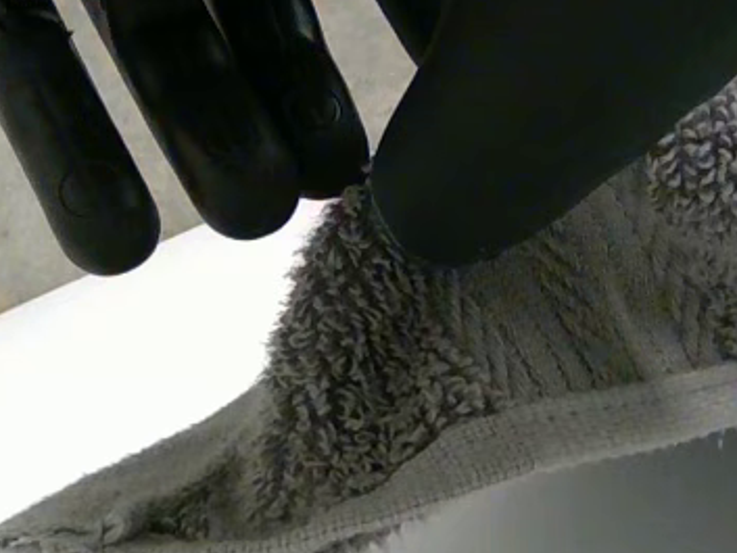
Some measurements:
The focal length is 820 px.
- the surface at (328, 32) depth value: 63.2 centimeters.
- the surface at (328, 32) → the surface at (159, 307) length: 26.5 centimeters.
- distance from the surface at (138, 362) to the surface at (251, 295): 7.1 centimeters.
